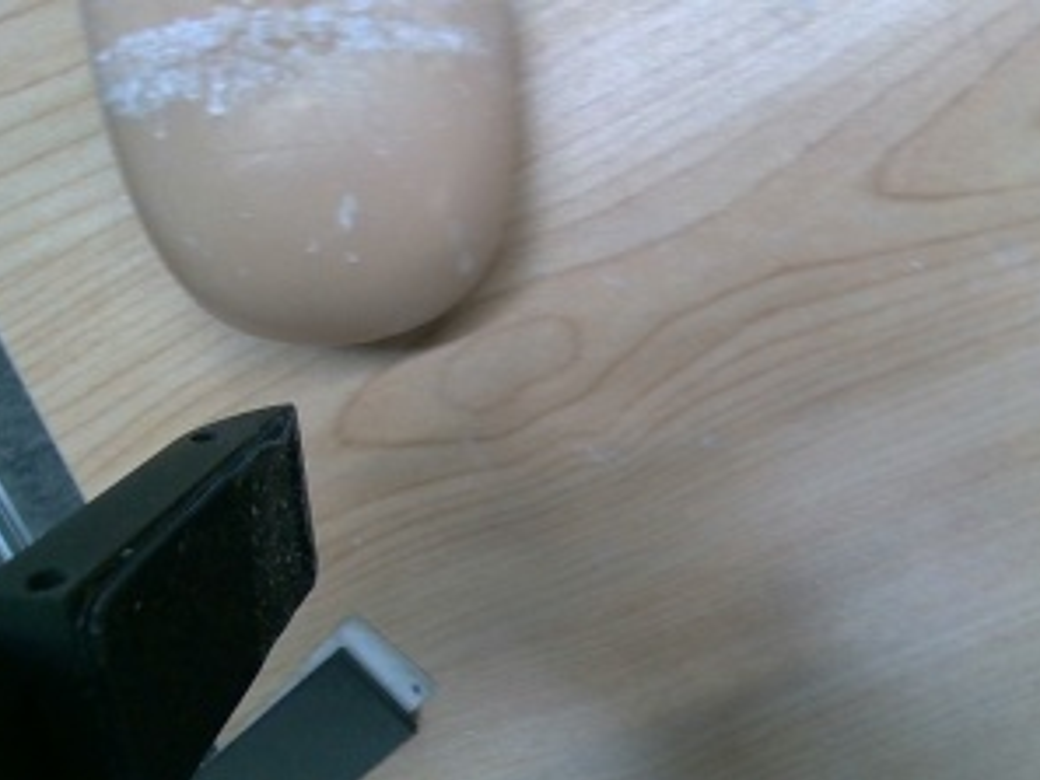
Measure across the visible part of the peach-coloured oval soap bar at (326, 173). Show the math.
Physical size ≈ 5.2 cm
Edge pixels: (124, 173), (512, 173)
Size in the image = 512 − 124 = 388 px
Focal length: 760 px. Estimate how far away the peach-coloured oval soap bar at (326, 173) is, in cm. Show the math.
Depth = focal length × physical size ÷ size in the image = 760 × 5.2 ÷ 388 = 10.2 cm
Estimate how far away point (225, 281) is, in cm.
10.5
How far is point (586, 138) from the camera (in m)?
0.123
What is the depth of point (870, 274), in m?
0.126
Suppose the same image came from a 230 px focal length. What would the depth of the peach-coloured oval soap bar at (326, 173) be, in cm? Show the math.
Depth = focal length × physical size ÷ size in the image = 230 × 5.2 ÷ 388 = 3.1 cm
